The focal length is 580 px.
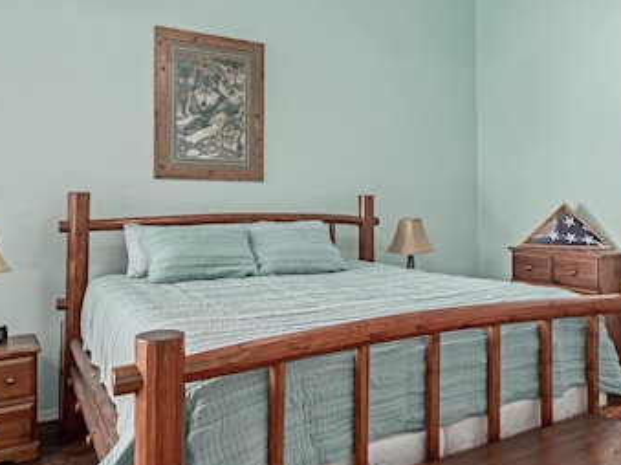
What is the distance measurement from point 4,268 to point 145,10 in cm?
177

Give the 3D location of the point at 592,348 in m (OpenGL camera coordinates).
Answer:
(1.05, -0.43, -2.16)

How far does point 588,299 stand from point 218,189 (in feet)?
8.03

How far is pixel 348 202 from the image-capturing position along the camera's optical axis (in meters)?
4.40

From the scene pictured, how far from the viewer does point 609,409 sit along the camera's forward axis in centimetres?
224

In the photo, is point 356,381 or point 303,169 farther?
point 303,169

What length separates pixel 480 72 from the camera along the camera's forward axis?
5.02 meters

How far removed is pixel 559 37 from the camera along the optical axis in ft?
14.3

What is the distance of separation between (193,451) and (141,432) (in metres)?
0.16

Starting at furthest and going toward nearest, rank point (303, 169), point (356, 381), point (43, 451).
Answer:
point (303, 169) > point (43, 451) > point (356, 381)

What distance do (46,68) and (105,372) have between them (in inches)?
75.0

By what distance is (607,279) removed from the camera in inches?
146

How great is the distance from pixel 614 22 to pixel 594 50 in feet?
0.72

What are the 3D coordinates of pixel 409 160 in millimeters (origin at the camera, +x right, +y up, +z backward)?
(806, 593, -4690)

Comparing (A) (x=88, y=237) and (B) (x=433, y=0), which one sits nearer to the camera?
(A) (x=88, y=237)

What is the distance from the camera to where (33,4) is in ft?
10.8

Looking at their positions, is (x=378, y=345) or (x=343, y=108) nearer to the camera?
(x=378, y=345)

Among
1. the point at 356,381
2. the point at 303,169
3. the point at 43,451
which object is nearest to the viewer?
the point at 356,381

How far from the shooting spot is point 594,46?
4108 mm

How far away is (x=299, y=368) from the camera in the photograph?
1645mm

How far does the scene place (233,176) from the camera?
12.8 feet

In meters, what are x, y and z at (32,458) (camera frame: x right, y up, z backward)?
(-1.32, -1.07, -2.86)

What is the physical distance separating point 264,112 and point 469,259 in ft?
7.46
